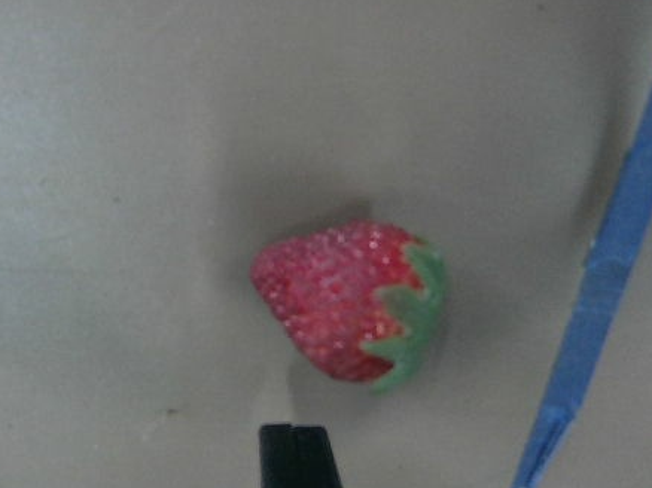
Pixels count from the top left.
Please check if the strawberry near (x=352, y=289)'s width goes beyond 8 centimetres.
No
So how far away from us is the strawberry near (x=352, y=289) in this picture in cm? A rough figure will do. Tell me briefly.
About 13 centimetres.
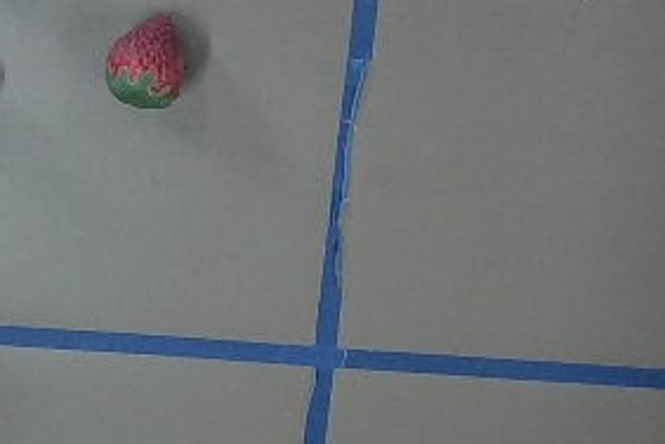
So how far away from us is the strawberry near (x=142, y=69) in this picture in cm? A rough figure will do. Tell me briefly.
About 41 centimetres.
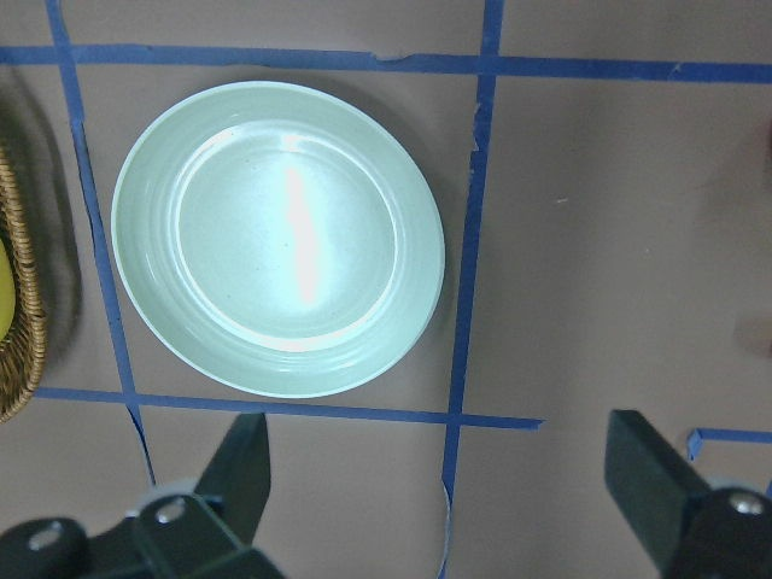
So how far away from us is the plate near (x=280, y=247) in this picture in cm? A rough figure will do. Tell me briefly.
About 35 centimetres.
